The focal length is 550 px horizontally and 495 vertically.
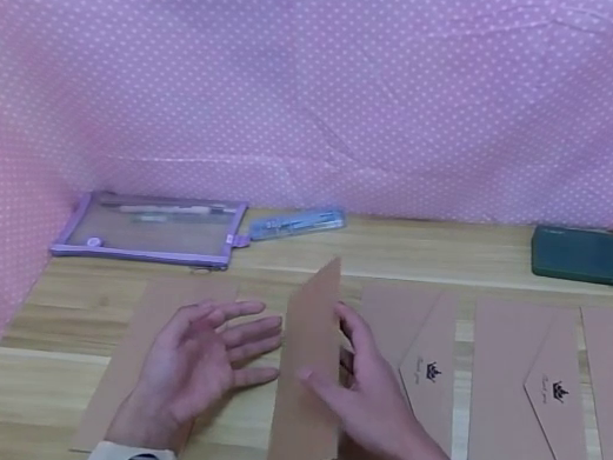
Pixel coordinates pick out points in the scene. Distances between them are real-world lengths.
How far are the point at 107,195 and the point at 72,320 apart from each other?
0.22m

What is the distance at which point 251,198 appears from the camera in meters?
0.73

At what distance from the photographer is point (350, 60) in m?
0.57

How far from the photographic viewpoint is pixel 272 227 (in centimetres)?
71.1

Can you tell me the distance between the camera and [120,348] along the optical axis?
61.5 cm

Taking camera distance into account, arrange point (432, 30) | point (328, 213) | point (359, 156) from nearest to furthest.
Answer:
point (432, 30) < point (359, 156) < point (328, 213)

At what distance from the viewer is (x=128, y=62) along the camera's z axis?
600 millimetres

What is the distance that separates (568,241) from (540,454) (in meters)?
0.27

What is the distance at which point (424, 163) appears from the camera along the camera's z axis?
1.997ft

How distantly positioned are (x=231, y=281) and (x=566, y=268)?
39.7cm

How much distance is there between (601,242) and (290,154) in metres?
0.39

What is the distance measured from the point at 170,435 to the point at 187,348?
7.9 cm

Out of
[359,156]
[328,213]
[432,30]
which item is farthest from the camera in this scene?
[328,213]

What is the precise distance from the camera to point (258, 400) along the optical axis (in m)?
0.56

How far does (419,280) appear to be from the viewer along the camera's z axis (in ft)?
2.09

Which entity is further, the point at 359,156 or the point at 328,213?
the point at 328,213

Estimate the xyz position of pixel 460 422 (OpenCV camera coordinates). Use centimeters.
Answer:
(14.9, 20.7, 52.4)

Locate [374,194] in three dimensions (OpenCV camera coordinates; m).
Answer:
(0.085, -0.049, 0.675)

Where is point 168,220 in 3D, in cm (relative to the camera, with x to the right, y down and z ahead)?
(-17.8, -1.5, 73.6)

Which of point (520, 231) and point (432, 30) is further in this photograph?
point (520, 231)

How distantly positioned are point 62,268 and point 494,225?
54.5cm

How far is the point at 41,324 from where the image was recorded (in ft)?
2.14
